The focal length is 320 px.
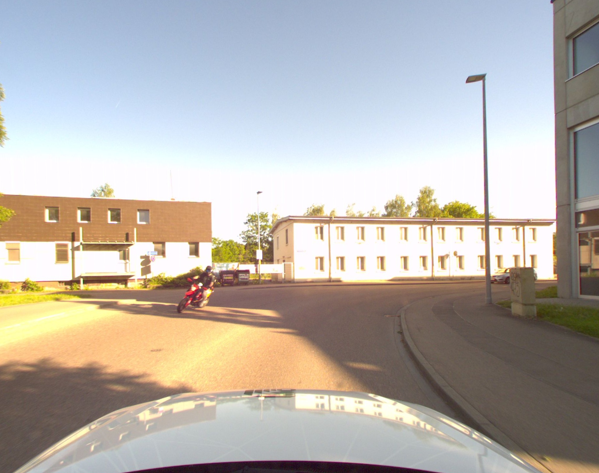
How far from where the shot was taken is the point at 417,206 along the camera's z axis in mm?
74247

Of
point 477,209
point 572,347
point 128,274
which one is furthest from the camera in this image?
point 477,209

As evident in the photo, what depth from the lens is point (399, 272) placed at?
1342 inches

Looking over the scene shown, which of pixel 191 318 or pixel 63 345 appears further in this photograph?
pixel 191 318

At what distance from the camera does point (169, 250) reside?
88.2 feet

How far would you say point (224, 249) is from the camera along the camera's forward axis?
2085 inches

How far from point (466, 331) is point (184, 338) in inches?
255

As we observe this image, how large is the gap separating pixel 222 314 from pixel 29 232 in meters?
22.9

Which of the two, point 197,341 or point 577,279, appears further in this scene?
point 577,279

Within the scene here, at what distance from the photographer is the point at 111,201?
82.4ft

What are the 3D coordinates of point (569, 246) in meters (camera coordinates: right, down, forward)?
(9.89, 0.45, 12.93)

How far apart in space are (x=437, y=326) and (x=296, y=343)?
4040mm

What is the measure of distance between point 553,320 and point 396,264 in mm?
25785

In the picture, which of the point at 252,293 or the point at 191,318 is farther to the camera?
the point at 252,293

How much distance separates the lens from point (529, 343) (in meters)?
6.37

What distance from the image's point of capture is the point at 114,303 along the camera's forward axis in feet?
40.5

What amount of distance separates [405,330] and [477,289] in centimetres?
2080

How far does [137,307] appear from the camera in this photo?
11639 millimetres

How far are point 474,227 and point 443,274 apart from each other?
631 centimetres

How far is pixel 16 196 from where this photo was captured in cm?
2295

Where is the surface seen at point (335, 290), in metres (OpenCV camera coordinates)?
(2.49, 3.87, 22.74)

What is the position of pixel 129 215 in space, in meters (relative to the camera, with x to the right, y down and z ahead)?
(-14.62, -1.76, 25.91)

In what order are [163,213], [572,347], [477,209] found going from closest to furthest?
1. [572,347]
2. [163,213]
3. [477,209]
